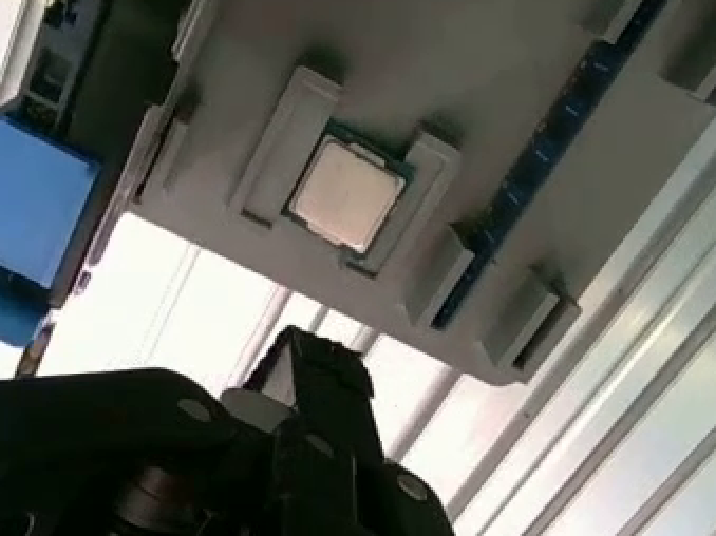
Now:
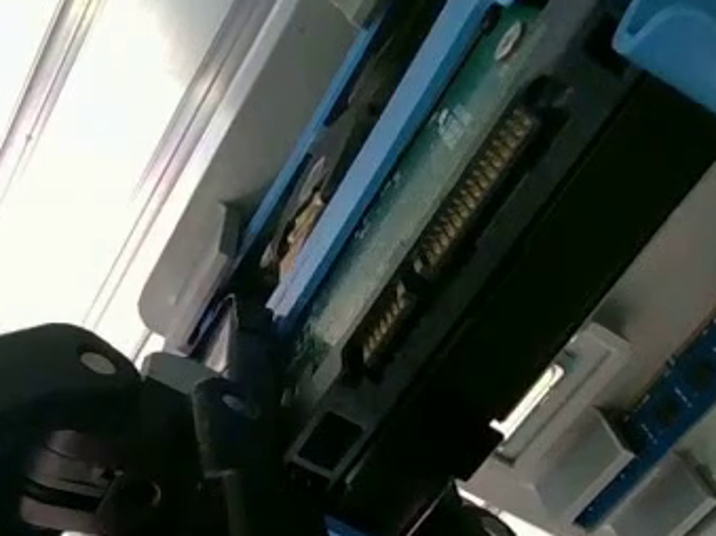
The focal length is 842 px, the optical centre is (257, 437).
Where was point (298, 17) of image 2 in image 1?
out of view
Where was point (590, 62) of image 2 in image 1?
out of view
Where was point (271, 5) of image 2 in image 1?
out of view
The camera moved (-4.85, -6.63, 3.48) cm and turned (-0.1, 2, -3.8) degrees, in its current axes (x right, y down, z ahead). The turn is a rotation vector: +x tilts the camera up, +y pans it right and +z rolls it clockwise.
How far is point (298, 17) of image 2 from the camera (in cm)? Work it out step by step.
In image 1: out of view, so can't triangulate
Estimated depth ≈ 22.0 cm
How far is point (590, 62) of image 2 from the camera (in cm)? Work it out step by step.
In image 1: out of view, so can't triangulate
Estimated depth ≈ 9.0 cm
